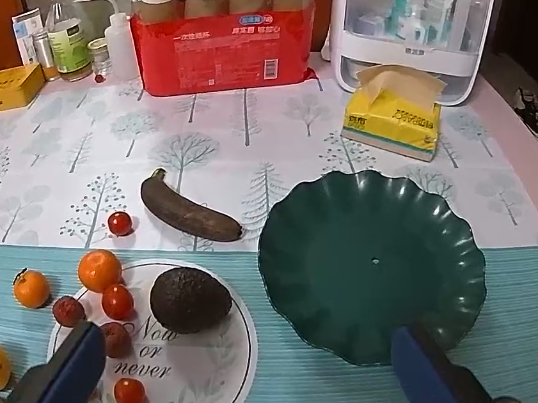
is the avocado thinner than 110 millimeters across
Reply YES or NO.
YES
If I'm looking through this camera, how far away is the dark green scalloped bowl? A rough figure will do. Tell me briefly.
Looks like 390 millimeters.
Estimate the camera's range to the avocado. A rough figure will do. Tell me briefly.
Around 311 millimeters.
